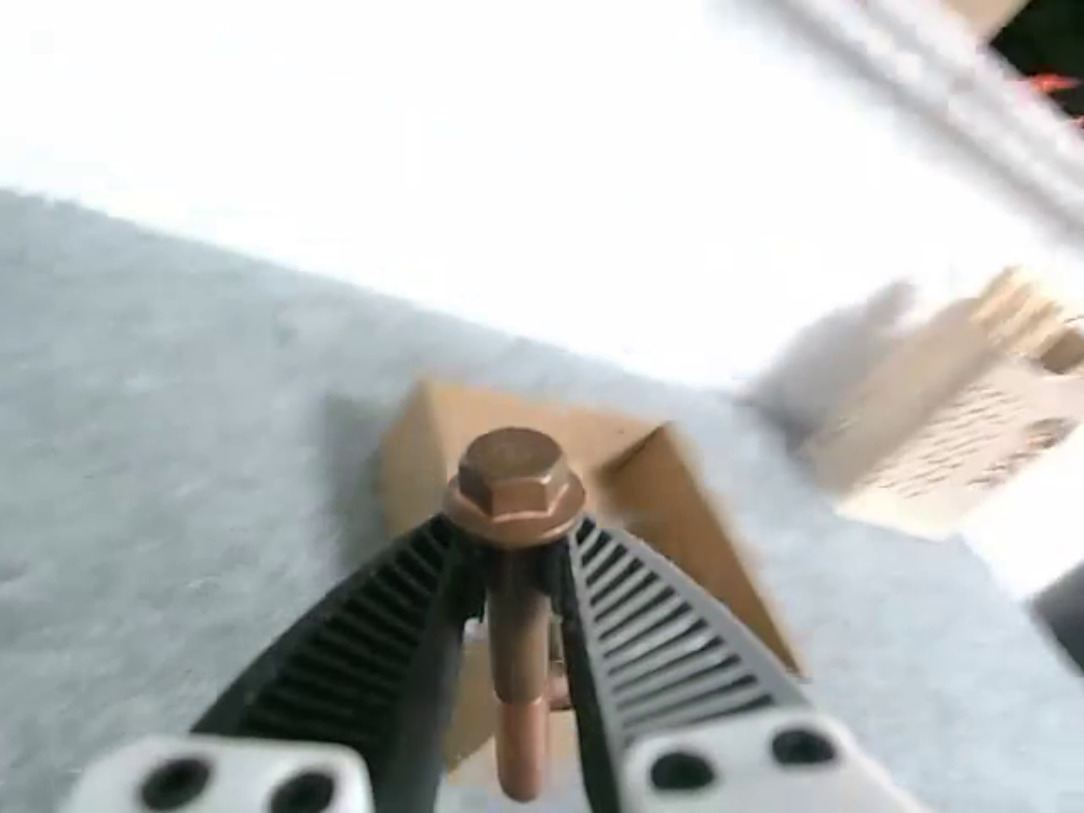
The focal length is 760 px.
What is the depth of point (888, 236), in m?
0.565
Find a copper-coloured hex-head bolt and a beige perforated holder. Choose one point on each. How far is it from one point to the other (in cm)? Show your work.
Copper-coloured hex-head bolt: pixel (514, 492), depth ~ 11.2 cm
Beige perforated holder: pixel (979, 390), depth ~ 51.6 cm
Gap in the image plane ~ 29.9 cm
Depth gap = 51.6 - 11.2 = 40.4 cm
Distance = sqrt(gap in the image plane**2 + depth gap**2) = sqrt(29.9**2 + 40.4**2) = 50.3 cm
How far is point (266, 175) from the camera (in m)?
0.418
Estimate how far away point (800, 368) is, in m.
0.648
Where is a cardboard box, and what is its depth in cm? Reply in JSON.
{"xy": [641, 481], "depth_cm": 43.9}
